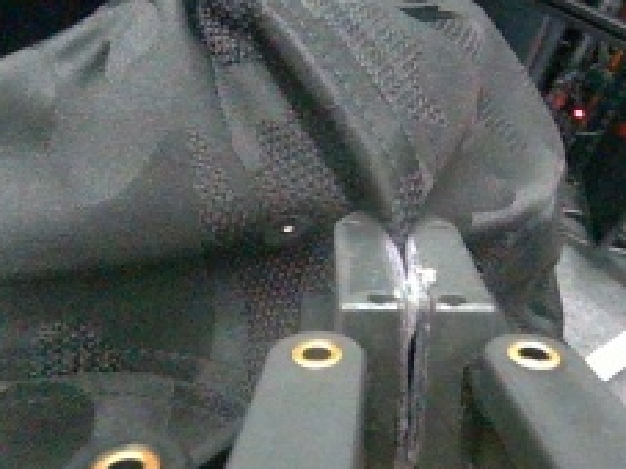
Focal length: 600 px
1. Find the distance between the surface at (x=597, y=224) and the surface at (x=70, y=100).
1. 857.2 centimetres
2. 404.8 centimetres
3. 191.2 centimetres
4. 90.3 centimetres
3
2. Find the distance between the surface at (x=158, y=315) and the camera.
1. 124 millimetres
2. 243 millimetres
1
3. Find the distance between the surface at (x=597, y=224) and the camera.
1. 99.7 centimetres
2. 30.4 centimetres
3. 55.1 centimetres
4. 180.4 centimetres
4
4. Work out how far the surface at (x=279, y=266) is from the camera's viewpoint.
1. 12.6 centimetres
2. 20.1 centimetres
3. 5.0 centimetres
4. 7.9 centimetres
1
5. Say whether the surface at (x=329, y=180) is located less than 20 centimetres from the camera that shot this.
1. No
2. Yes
2
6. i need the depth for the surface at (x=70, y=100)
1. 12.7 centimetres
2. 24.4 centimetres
1
